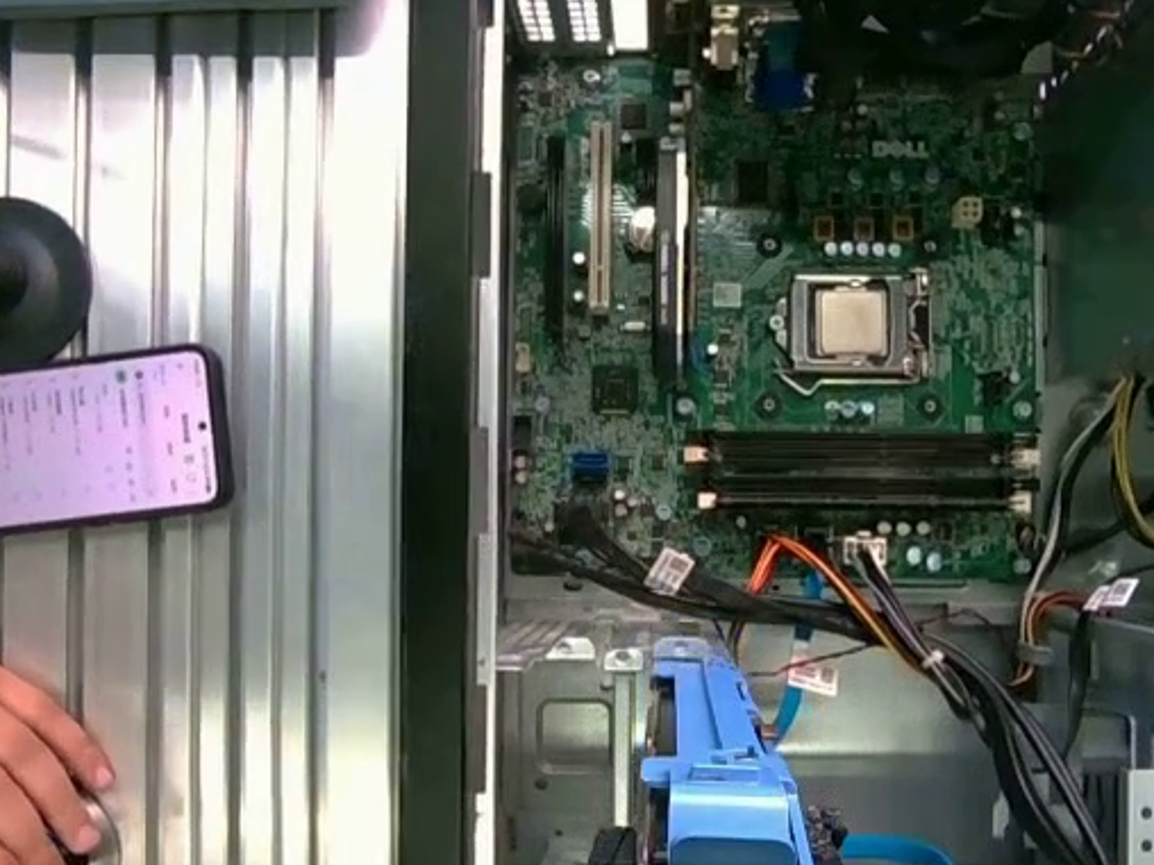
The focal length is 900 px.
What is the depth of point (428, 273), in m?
0.259
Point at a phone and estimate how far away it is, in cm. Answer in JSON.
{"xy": [107, 437], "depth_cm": 42.0}
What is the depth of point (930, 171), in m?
0.410
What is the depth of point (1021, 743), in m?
0.335
